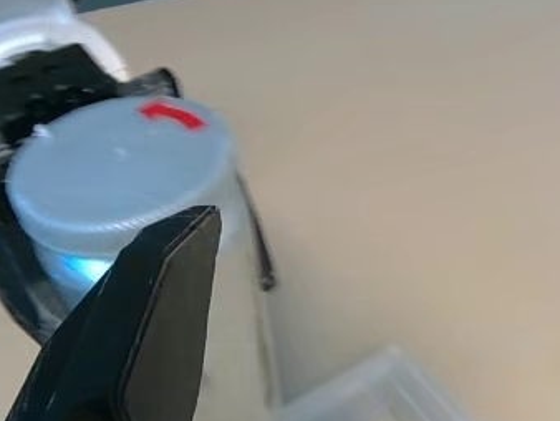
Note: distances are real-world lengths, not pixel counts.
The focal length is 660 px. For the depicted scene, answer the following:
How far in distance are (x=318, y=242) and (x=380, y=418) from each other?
144mm

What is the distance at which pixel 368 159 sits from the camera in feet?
1.735

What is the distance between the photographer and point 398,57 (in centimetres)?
66.8

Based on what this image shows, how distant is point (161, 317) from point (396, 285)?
0.332 metres

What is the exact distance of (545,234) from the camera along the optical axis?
0.443 metres

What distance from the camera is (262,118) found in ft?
1.943

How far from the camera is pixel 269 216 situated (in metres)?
0.484

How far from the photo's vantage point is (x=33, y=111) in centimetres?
19.1

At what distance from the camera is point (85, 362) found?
0.295 ft

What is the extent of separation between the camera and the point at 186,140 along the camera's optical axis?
16.1 cm

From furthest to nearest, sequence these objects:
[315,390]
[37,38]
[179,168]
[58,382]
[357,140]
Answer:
[357,140] > [315,390] > [37,38] > [179,168] > [58,382]

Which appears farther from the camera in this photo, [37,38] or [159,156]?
[37,38]

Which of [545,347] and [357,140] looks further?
[357,140]

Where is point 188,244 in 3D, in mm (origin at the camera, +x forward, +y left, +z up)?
(116, 16, -6)

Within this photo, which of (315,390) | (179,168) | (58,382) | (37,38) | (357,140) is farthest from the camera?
(357,140)

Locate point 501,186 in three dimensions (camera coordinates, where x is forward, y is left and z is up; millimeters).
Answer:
(489, -171, 19)

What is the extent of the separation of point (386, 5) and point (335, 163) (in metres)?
0.339

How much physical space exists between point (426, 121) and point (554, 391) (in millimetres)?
285

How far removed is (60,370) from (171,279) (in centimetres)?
2.3

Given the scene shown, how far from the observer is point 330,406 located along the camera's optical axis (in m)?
0.355

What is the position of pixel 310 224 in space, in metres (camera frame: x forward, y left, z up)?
(0.473, -0.023, -0.010)

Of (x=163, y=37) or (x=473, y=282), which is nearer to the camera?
(x=473, y=282)

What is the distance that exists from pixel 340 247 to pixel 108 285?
35.5 centimetres
